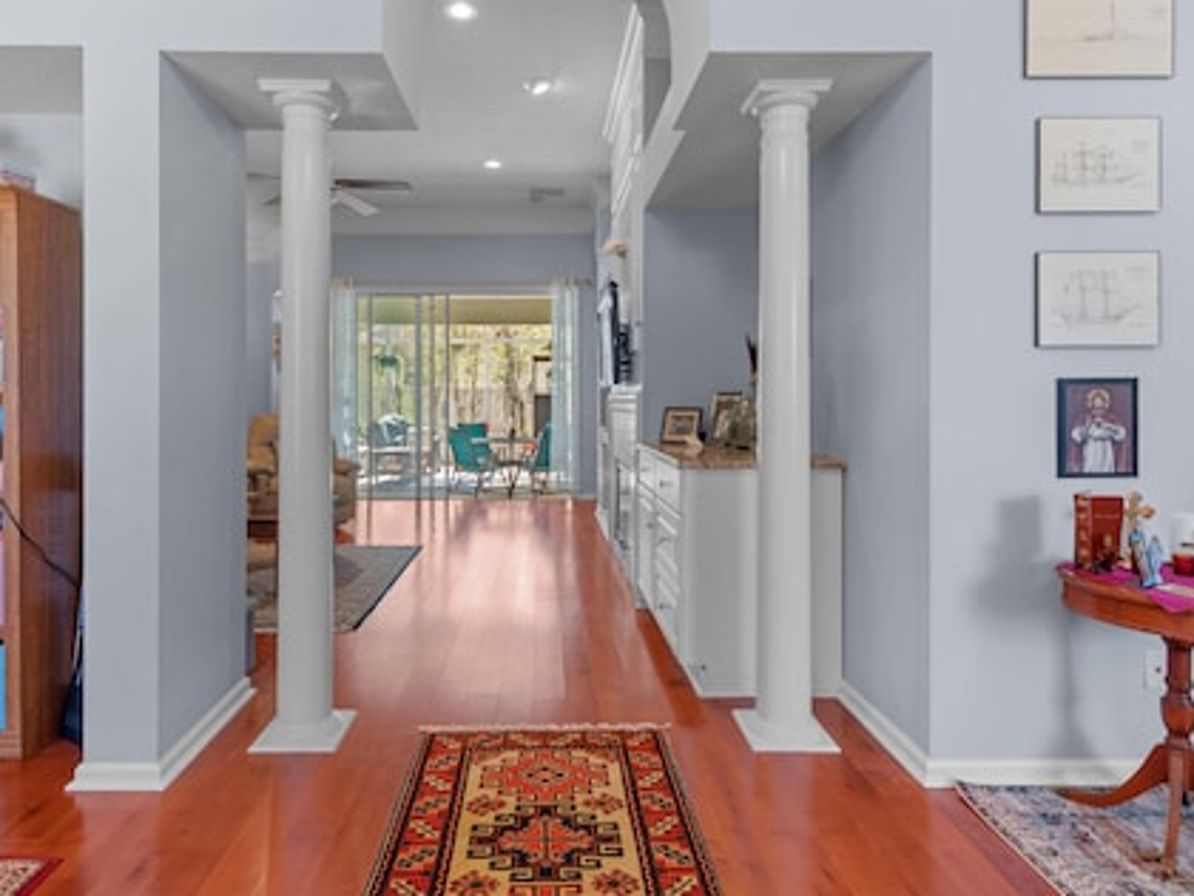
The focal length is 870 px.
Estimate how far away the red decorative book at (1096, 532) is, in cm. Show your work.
Opposite edges: (1099, 494), (1098, 571)
True span ≈ 21.7 cm
Apparent span = √((1099 - 1098)² + (571 - 494)²) = 77 px
Depth = focal length × true span / apparent span = 870 × 21.7 / 77 = 245.2 cm
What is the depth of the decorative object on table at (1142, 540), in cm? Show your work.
Opposite edges: (1134, 492), (1153, 587)
True span ≈ 25.8 cm
Apparent span = √((1153 - 1134)² + (587 - 492)²) = 97 px
Depth = focal length × true span / apparent span = 870 × 25.8 / 97 = 231.4 cm
